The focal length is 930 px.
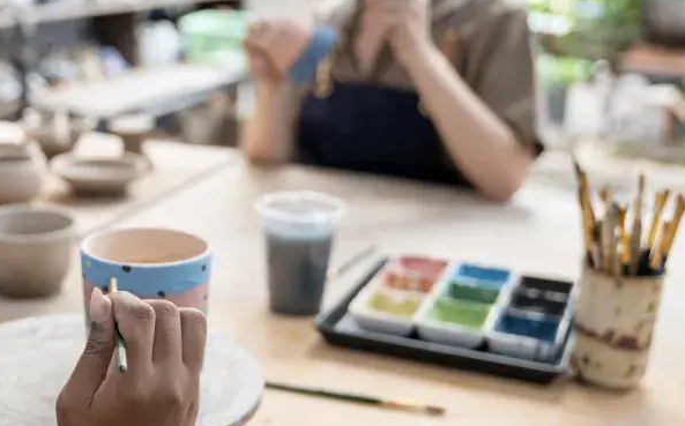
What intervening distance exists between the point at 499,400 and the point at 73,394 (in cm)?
57

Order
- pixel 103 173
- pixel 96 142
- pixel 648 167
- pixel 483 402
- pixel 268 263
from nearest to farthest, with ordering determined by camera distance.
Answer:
pixel 483 402
pixel 268 263
pixel 103 173
pixel 96 142
pixel 648 167

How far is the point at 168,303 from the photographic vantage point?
692 mm

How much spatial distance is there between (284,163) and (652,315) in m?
1.20

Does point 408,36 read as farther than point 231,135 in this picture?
No

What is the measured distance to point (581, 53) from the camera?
16.9 ft

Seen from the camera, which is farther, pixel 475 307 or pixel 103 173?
pixel 103 173

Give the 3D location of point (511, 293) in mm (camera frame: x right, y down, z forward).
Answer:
(226, 109, 1269)

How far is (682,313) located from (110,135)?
141 centimetres

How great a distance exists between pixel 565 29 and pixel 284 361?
14.8 ft

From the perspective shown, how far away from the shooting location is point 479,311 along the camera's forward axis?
1226mm

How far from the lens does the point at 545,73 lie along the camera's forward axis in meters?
5.56

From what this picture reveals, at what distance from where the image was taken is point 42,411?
2.64 feet

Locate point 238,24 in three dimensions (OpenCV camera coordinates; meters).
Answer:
(-0.53, -0.96, 4.76)

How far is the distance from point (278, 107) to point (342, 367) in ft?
3.73

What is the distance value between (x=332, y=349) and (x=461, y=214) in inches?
27.4

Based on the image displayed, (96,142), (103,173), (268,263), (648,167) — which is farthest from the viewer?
(648,167)

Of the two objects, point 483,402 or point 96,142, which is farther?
point 96,142

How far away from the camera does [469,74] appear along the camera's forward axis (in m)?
2.17

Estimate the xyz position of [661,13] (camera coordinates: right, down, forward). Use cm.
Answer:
(161, -101, 489)

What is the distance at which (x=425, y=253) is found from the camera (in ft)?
5.11

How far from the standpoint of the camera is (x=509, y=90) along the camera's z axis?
6.80 ft

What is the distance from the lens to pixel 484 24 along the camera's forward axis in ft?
7.02
